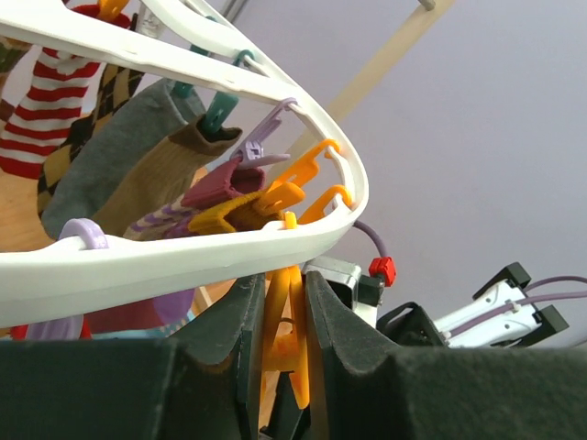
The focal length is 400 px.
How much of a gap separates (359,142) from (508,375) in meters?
0.839

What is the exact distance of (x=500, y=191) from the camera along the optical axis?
0.741 meters

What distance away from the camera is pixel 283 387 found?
271 millimetres

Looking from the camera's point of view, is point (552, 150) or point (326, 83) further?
point (326, 83)

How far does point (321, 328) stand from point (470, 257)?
31.30 inches

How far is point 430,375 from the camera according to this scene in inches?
1.29

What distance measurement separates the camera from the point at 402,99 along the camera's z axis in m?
0.779

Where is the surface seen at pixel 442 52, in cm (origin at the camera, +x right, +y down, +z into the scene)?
(27.2, -30.6, 72.6)

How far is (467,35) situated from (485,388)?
80.6cm

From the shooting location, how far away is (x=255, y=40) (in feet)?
2.934

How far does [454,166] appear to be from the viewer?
0.767m

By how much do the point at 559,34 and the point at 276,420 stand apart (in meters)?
0.725

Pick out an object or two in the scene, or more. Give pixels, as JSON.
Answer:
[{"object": "orange peg", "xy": [288, 322]}]

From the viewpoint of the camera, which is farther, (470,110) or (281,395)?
(470,110)

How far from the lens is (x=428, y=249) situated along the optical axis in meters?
0.836

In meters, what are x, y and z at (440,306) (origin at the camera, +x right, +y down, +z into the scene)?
(0.315, 0.186, 0.849)

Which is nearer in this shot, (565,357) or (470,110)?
(565,357)

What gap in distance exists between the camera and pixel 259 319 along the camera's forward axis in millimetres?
102
